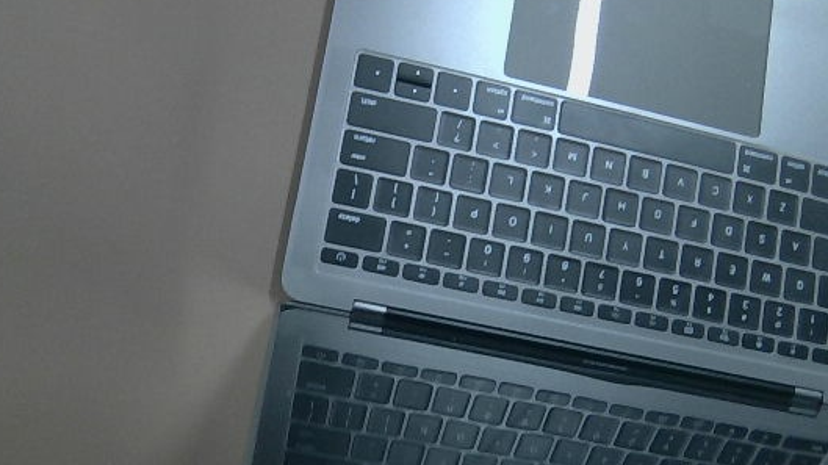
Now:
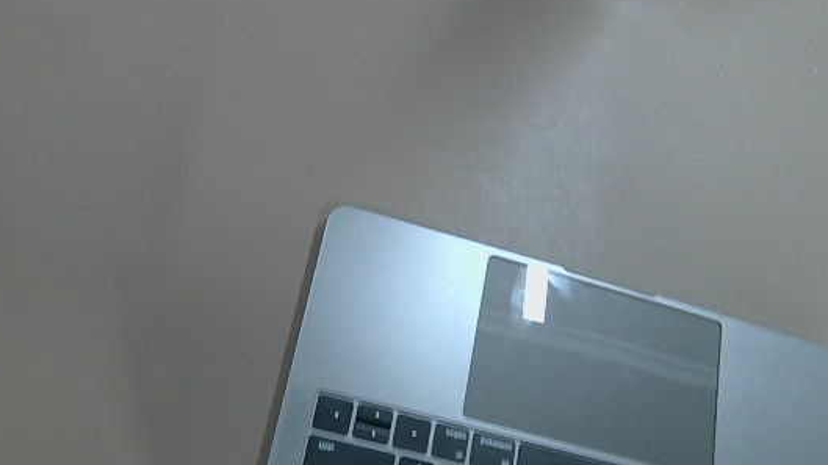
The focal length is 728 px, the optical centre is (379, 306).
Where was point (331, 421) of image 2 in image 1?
[372, 79]
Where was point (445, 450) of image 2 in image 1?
[486, 106]
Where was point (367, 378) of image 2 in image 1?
[406, 37]
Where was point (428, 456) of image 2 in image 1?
[469, 112]
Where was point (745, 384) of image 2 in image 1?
[797, 47]
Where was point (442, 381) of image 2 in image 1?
[482, 41]
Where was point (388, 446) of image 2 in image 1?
[430, 103]
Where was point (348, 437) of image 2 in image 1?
[390, 94]
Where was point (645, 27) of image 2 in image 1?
out of view
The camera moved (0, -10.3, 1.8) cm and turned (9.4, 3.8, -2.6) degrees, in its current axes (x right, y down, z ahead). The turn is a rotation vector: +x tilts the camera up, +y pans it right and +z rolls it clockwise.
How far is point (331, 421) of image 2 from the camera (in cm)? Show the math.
In image 1: (372, 79)
Lens distortion: small
With the camera's turn undone = (372, 79) rotated by (-9.4, -3.8, 2.6) degrees = (332, 203)
Shift in y = 203 - 421 = -218 px
Pixels from centre = 203 - 306 = -103 px
Depth = (focal length * move down - pixels from centre * move ahead) / shift = (728 * (-10.3) - (-103) * 1.8) / (-218) = (-7498.4 - (-185.4)) / (-218) = -7313 / (-218) = 33.5 cm
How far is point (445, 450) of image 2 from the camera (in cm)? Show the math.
In image 1: (486, 106)
Lens distortion: small
With the camera's turn undone = (486, 106) rotated by (-9.4, -3.8, 2.6) degrees = (440, 235)
Shift in y = 235 - 450 = -215 px
Pixels from centre = 235 - 306 = -71 px
Depth = (focal length * move down - pixels from centre * move ahead) / shift = (728 * (-10.3) - (-71) * 1.8) / (-215) = (-7498.4 - (-127.8)) / (-215) = -7370.6 / (-215) = 34.3 cm
